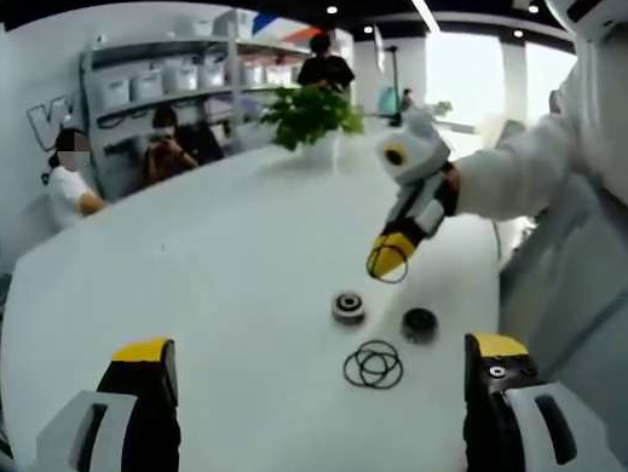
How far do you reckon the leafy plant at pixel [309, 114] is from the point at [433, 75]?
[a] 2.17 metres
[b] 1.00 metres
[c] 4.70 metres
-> c
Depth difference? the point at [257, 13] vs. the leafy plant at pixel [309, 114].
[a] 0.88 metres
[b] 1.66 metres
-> b
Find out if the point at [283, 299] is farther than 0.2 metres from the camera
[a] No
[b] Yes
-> b
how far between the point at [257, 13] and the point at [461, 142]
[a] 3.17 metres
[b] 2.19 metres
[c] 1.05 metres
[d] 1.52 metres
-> a
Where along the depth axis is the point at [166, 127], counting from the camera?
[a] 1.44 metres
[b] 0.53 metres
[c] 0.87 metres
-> a
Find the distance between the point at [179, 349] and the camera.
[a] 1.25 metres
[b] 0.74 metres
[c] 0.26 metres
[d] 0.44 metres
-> c
